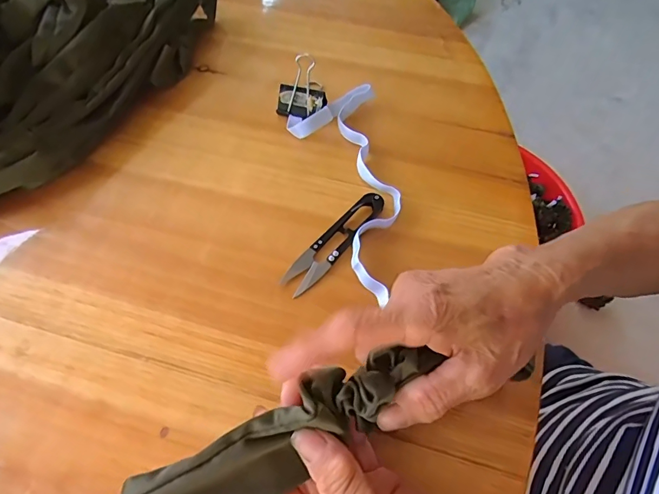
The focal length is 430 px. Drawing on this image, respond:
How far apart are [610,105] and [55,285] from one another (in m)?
1.685

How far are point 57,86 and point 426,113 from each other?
0.317m

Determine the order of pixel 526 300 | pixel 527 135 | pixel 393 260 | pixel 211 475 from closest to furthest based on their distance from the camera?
pixel 211 475
pixel 526 300
pixel 393 260
pixel 527 135

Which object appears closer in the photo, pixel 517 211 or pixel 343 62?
pixel 517 211

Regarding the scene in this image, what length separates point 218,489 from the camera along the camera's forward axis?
19.5cm

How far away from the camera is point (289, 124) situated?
1.269ft

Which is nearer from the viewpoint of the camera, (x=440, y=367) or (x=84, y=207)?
(x=440, y=367)

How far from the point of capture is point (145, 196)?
1.157 feet

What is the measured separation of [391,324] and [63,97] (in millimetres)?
337

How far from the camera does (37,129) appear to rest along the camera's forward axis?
1.131ft

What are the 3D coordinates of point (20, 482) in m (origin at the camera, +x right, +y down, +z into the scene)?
(-0.179, 0.136, 0.250)

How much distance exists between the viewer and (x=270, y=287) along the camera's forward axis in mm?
311

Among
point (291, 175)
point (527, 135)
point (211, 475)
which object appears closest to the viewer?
point (211, 475)

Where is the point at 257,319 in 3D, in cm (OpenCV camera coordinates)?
(-5.0, 5.0, 30.0)

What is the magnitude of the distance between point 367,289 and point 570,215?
860 millimetres

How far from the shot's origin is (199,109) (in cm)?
40.4

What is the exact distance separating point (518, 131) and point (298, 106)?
1223mm

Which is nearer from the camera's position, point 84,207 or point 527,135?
point 84,207

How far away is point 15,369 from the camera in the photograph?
0.283 meters

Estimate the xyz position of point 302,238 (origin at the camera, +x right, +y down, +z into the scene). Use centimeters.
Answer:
(-2.1, -0.6, 33.3)

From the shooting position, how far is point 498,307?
8.27 inches

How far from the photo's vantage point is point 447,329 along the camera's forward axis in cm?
20.0

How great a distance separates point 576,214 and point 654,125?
692mm
